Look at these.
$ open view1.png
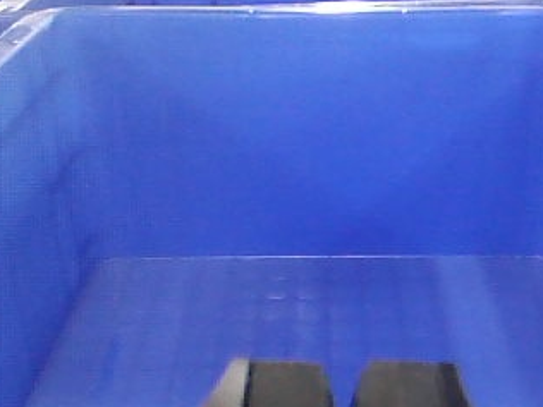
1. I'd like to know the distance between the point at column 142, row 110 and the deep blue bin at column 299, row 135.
3.7 inches
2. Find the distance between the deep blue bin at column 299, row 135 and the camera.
20.2 inches
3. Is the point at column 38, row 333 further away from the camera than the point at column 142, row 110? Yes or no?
no
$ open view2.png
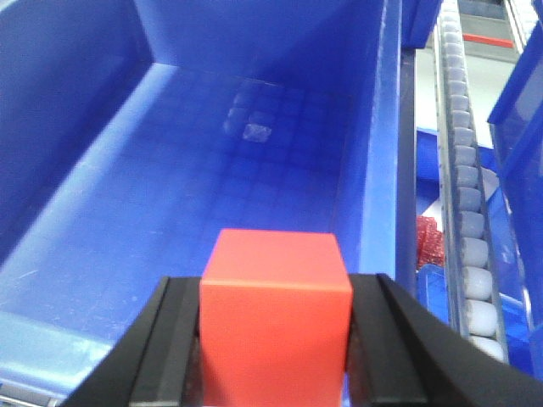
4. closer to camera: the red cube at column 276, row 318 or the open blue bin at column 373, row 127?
the red cube
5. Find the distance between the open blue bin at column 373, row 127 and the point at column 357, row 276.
7.1 inches
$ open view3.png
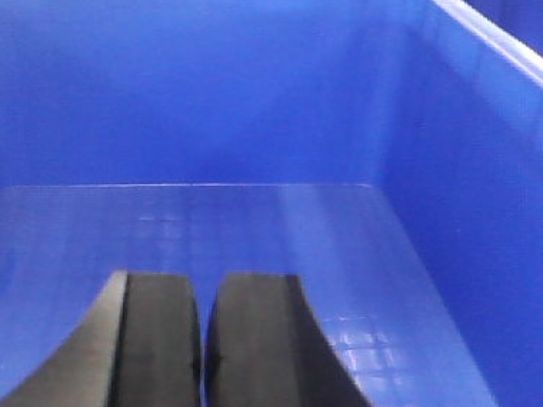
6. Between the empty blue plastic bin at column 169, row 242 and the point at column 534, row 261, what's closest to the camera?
the point at column 534, row 261
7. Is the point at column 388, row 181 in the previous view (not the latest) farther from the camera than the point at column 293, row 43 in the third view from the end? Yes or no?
no
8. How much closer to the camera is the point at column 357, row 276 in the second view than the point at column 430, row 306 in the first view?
14.7 inches
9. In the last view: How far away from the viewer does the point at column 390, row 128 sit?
20.2 inches
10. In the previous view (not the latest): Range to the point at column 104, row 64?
20.5 inches
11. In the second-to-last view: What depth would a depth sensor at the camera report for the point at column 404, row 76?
21.9 inches
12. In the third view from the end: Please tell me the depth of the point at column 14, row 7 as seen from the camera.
20.8 inches
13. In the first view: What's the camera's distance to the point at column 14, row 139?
15.9 inches
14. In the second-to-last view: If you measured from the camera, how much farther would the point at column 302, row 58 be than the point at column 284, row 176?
3.1 inches
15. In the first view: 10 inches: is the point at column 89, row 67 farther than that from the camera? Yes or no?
yes
